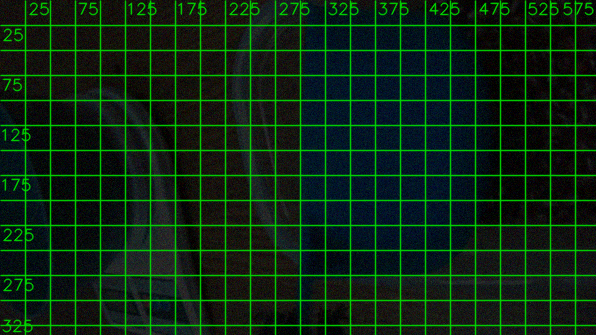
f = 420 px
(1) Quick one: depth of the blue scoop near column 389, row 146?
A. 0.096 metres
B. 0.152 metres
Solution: A
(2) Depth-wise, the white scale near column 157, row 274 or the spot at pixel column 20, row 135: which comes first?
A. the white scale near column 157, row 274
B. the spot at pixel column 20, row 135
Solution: B
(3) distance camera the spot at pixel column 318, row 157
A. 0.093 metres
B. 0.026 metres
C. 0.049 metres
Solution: A
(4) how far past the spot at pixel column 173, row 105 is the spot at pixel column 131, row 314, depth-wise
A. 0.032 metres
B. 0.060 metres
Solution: B
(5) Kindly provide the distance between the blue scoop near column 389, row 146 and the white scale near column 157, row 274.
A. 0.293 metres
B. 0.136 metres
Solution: A
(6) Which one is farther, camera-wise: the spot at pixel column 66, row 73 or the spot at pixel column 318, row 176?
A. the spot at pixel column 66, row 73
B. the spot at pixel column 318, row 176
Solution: A
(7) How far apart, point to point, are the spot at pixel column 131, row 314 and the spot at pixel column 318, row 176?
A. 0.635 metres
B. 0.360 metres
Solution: B
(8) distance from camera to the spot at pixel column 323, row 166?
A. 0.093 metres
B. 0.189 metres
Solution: A
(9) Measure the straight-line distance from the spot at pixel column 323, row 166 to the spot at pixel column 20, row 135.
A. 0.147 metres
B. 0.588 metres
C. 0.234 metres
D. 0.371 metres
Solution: C
